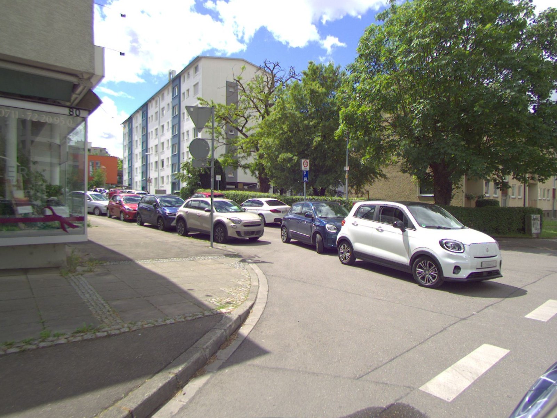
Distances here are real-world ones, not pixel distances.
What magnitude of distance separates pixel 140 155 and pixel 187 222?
186 ft

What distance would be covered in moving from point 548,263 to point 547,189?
37.4 m

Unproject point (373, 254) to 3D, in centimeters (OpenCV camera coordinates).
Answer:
(213, 97, 781)

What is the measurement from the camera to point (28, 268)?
19.8ft

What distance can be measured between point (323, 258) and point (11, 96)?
7242 mm

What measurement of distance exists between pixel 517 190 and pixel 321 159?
22.1m

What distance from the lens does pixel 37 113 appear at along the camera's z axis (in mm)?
5748

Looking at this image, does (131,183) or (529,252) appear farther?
(131,183)

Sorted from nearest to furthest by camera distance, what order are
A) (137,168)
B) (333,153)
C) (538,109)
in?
(538,109)
(333,153)
(137,168)

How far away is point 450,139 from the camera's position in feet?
48.8

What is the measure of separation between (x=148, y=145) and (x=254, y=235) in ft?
176

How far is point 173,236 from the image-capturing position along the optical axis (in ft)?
40.3

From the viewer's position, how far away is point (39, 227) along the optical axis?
6260 millimetres

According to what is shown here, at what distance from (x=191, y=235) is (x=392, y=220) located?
8398 millimetres

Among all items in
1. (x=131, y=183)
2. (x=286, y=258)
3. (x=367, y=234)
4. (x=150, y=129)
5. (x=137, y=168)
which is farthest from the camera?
(x=131, y=183)

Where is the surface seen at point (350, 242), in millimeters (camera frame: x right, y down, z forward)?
(1765, 801, 8523)

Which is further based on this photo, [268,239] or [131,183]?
[131,183]

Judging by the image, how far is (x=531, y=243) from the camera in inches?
558

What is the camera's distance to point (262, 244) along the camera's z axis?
11.8 metres

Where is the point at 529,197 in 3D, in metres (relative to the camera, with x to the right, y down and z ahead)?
(24.60, -1.10, 34.25)

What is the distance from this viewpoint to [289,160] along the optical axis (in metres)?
24.0

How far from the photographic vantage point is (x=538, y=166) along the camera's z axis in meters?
16.3

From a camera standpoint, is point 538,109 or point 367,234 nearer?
point 367,234
